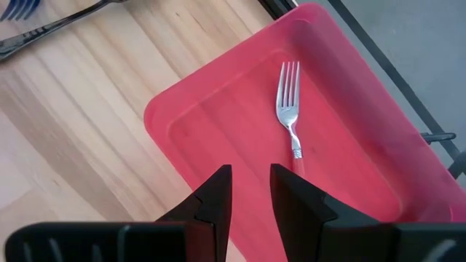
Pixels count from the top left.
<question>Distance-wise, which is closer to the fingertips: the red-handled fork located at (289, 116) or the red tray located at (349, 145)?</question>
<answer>the red-handled fork</answer>
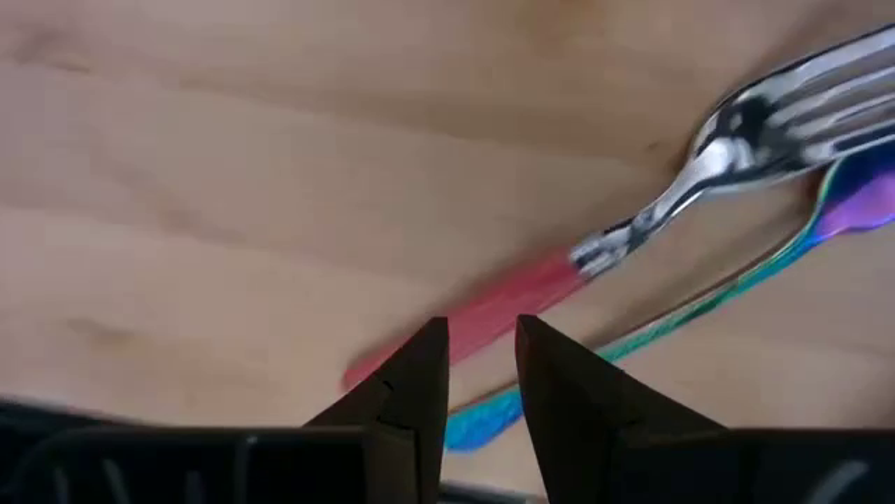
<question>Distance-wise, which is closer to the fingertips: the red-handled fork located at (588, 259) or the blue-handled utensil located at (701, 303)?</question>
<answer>the red-handled fork</answer>
